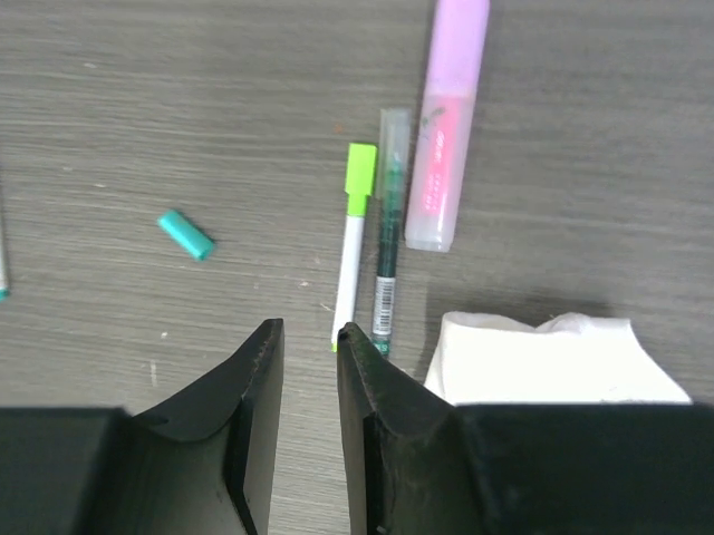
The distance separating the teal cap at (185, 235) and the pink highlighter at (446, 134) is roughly 0.14m.
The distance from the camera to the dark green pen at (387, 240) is 0.24m.
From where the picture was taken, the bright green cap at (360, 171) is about 0.24m away.
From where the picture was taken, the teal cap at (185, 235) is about 0.25m away.
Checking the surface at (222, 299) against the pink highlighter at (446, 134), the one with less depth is the pink highlighter at (446, 134).
